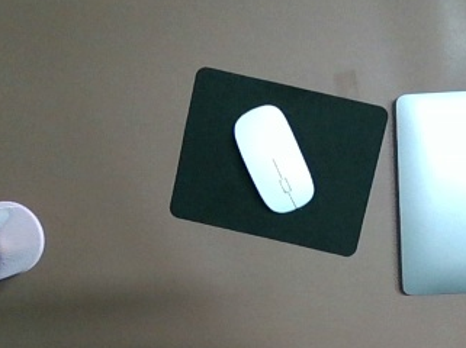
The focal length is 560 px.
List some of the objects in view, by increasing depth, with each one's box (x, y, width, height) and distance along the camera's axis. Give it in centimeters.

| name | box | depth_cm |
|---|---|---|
| white computer mouse | [234, 104, 81, 109] | 57.7 |
| black mouse pad | [170, 68, 218, 189] | 59.6 |

